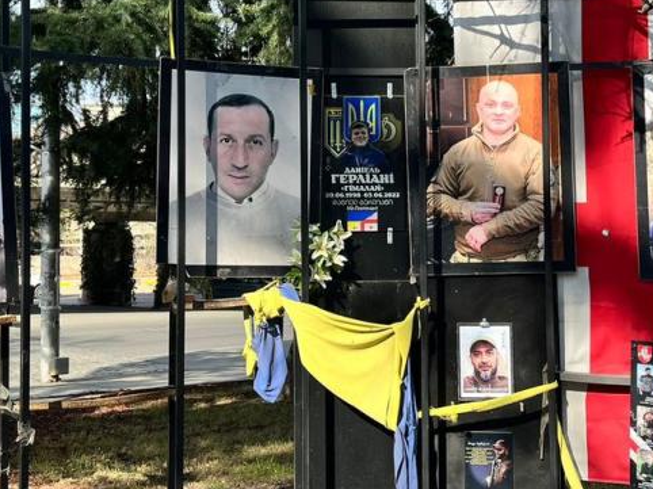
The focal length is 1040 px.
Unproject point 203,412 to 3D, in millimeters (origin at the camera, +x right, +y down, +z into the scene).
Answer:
(-1783, 2436, 15347)

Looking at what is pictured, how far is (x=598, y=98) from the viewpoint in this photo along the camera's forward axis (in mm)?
7539

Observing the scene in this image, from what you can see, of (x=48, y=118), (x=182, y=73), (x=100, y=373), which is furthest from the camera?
(x=100, y=373)

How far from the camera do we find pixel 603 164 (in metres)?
7.57

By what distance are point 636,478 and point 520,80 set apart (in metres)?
2.93

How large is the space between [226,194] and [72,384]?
1185cm

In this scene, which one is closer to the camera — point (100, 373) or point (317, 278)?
point (317, 278)

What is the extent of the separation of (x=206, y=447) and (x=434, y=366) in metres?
5.81

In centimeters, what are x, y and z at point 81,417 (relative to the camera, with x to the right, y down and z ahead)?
(-354, 250, 1528)

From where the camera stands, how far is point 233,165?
744 cm

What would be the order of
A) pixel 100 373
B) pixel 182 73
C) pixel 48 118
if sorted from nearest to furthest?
pixel 182 73, pixel 48 118, pixel 100 373

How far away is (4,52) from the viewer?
22.6 feet

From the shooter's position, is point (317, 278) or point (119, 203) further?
point (119, 203)

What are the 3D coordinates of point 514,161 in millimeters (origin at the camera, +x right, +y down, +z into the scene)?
(1388, -612, 7633)

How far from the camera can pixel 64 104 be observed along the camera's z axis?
1161 centimetres

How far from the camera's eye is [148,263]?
39704 mm

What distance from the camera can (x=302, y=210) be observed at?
750 cm

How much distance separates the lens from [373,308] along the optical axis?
7833 millimetres

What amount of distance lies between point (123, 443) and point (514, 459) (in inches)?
271

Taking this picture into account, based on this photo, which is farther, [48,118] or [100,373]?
[100,373]

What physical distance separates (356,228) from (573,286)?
166 cm

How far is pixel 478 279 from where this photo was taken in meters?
7.80

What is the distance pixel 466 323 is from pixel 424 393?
624mm
